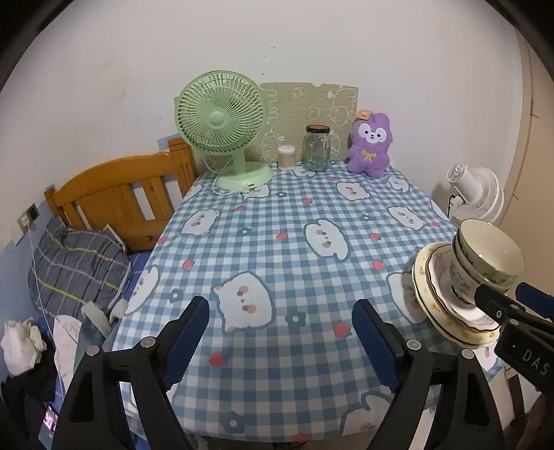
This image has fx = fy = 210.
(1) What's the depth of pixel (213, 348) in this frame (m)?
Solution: approximately 0.243 meters
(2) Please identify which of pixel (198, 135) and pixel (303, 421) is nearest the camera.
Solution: pixel (303, 421)
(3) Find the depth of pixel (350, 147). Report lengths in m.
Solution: approximately 0.665 meters
